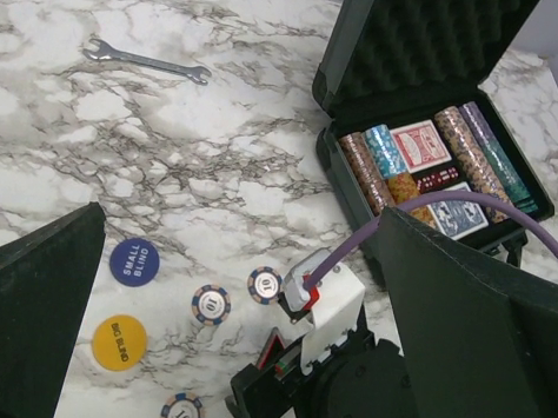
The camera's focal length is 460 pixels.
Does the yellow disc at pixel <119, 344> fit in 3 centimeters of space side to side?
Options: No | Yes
No
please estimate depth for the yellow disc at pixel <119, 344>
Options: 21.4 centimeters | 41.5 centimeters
41.5 centimeters
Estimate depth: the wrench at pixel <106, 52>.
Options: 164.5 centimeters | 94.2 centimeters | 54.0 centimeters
54.0 centimeters
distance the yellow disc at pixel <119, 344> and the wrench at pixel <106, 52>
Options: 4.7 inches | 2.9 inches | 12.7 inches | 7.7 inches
12.7 inches
